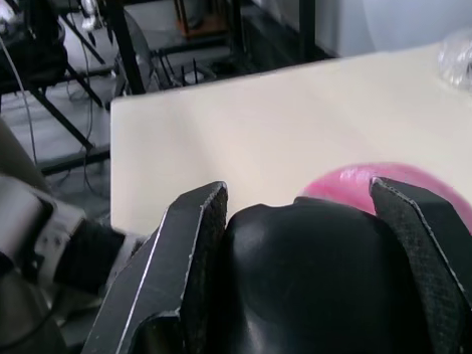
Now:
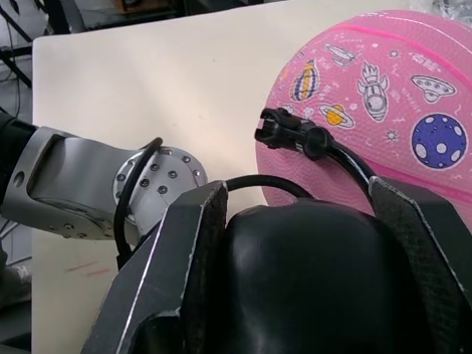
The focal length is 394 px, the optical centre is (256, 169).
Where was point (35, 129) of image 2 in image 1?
[125, 234]
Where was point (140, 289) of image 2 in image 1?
on the gripper
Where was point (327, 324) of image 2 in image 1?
on the gripper
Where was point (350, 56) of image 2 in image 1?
hidden
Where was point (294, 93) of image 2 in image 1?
hidden
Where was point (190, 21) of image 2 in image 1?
[242, 85]
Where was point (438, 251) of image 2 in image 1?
on the gripper
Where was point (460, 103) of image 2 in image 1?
hidden
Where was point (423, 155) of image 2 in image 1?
hidden
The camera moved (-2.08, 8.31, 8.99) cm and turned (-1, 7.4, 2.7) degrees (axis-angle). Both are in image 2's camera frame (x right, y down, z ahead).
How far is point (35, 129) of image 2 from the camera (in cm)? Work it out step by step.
In image 1: (125, 234)
Lens distortion: small
With the camera's turn undone = (125, 234) rotated by (1, -7.4, -2.7) degrees = (69, 238)
Shift in y = 238 - 129 = 109 px
Pixels from centre = 238 - 169 = 69 px
Depth = (focal length × move down - pixels from centre × move ahead) / shift = (394 × 8.31 - 69 × 8.99) / 109 = (3274.14 - 620.31) / 109 = 2653.83 / 109 = 24.3 cm
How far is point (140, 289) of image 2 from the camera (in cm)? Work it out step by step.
In image 1: it moves with the camera, so can't triangulate
Estimated depth ≈ 6.0 cm
